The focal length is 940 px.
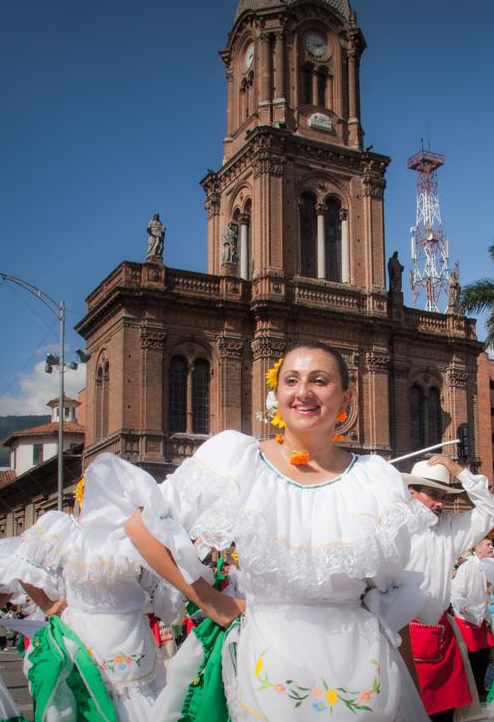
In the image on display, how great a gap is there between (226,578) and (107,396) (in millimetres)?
32837

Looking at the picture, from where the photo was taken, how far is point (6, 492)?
46.8 metres

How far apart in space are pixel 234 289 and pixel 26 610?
81.0ft

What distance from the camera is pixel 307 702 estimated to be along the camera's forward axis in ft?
10.8

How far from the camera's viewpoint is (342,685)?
10.9 feet

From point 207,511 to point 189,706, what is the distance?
817 millimetres

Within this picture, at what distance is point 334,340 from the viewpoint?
39.2m

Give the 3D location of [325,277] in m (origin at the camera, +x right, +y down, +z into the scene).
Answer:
(3.36, -3.58, 40.40)

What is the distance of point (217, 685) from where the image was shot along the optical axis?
374cm

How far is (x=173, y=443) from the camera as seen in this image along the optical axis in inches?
1400

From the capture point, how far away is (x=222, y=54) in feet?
147

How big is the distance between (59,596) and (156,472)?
90.5 ft

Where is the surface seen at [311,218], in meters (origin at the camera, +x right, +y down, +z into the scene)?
(2.80, -6.19, 40.91)

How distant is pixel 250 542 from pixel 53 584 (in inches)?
153

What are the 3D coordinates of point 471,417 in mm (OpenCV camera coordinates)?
(10005, 2515, 42183)

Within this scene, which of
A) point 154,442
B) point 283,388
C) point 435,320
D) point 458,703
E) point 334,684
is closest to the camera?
point 334,684

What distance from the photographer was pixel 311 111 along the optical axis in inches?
1650

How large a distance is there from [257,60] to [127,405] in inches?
673

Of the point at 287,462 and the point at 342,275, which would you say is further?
the point at 342,275

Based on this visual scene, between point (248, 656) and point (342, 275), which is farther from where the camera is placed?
point (342, 275)

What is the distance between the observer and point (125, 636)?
19.2 feet

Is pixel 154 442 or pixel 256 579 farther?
pixel 154 442

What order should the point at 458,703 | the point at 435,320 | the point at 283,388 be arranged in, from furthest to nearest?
the point at 435,320 → the point at 458,703 → the point at 283,388
